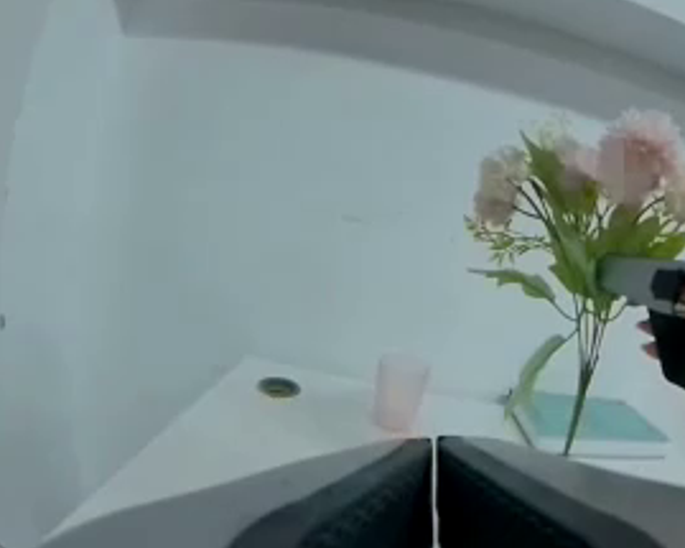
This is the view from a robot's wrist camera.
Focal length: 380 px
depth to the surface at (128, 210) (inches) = 30
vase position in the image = (401, 391)
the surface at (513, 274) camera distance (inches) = 11
